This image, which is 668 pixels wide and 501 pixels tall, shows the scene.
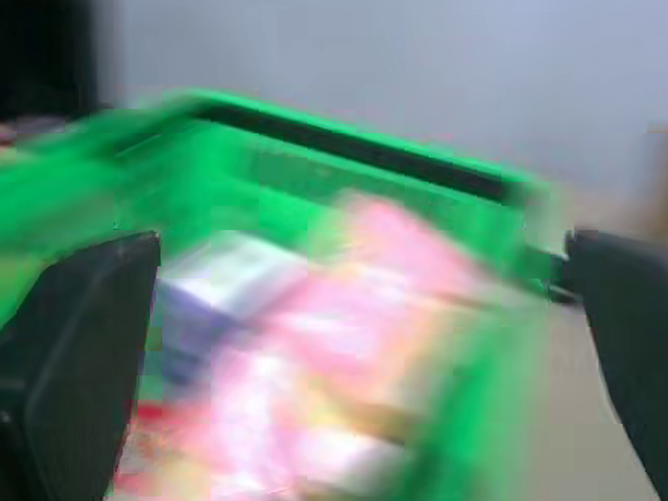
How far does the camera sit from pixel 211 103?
382mm

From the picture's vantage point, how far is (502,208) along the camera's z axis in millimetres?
358

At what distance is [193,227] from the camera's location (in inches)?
16.59

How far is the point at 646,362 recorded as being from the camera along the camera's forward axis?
81 millimetres

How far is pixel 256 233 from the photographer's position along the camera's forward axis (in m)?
0.416

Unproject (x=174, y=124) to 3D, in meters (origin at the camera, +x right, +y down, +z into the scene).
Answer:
(-0.104, -0.083, 0.383)

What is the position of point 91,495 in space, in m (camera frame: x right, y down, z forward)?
(-0.029, 0.030, 0.072)

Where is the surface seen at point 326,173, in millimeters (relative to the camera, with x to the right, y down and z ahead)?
(-5, -50, 385)

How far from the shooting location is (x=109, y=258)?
3.16 inches

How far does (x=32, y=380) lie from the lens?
0.059 m

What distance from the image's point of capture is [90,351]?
70mm

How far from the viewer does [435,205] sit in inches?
14.69
